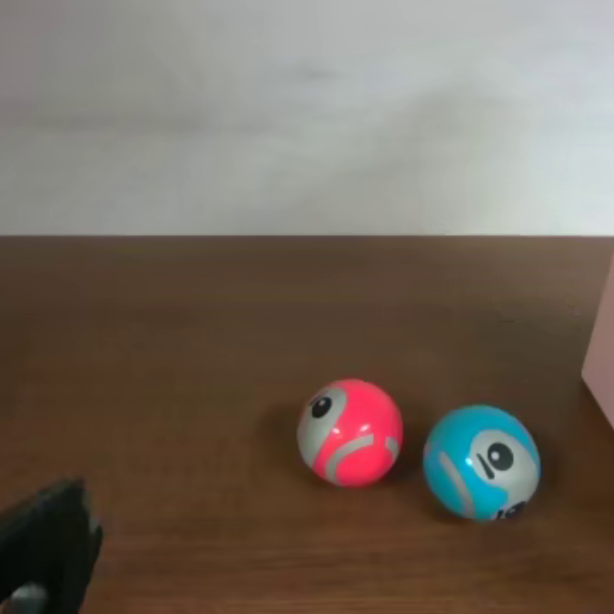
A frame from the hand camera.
Which image direction, right or left, takes a centred tool toward the blue ball? Answer: right
To keep clear of the blue ball, which way should the gripper head, right or left, from the camera's view? Answer: left
